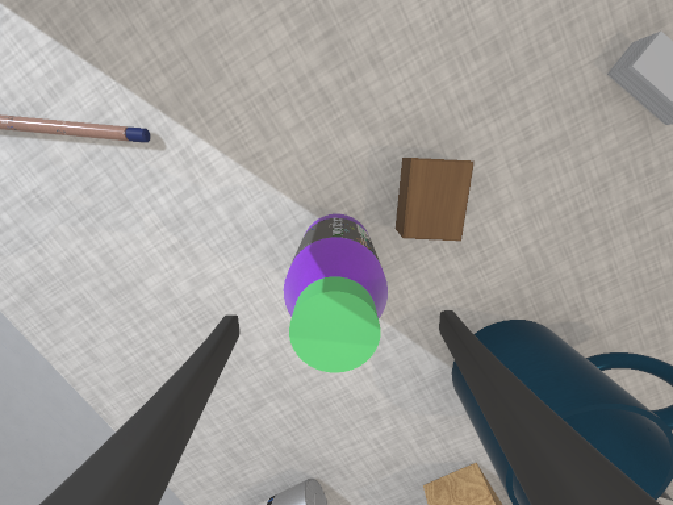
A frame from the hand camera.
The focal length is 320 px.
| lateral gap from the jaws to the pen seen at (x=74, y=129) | 14.7 cm to the left |
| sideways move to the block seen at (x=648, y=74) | 15.7 cm to the right |
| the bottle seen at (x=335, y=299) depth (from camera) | 10.2 cm |
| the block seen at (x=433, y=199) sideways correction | 5.0 cm to the right |
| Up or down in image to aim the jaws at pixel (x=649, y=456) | Down |
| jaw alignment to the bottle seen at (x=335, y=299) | 0.1 cm to the left, 1.6 cm up |
